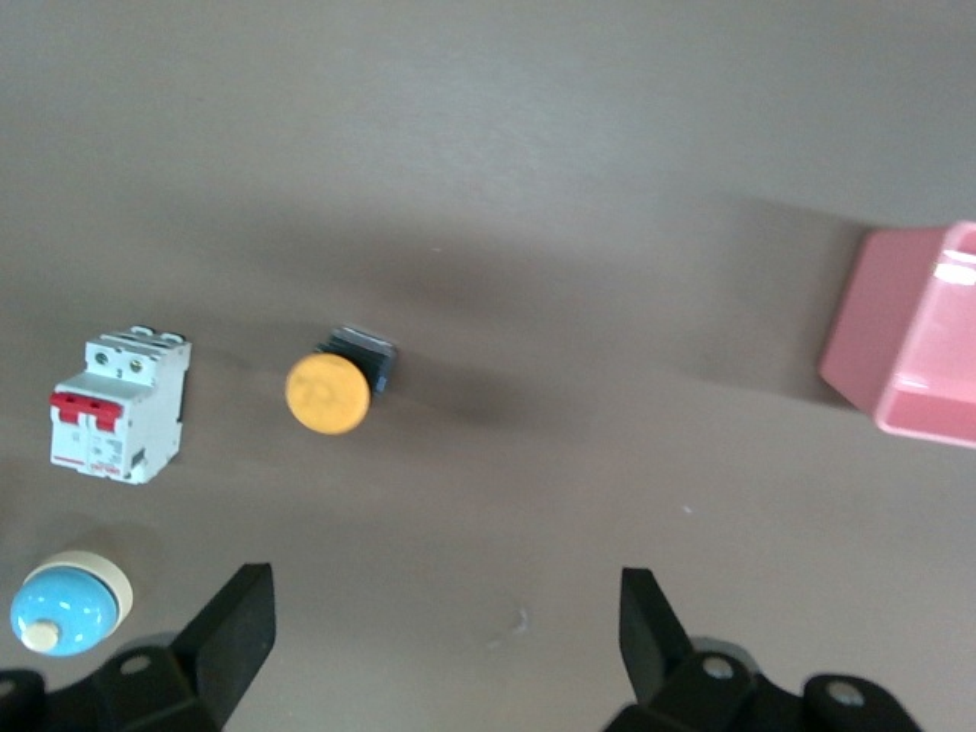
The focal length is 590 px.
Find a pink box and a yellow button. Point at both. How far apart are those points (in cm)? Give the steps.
Pink box: at (900, 357), depth ~ 29.8 cm
Yellow button: at (327, 392), depth ~ 27.8 cm
Offset across the image ~ 28.7 cm
Depth offset = 29.8 - 27.8 = 2.0 cm
Distance = sqrt(offset across the image**2 + depth offset**2) = sqrt(28.7**2 + 2.0**2) = 28.8 cm
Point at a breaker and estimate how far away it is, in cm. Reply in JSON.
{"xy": [116, 420], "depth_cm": 28.9}
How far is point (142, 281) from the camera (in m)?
0.34
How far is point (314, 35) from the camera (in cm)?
30.6
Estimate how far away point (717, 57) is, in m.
0.32
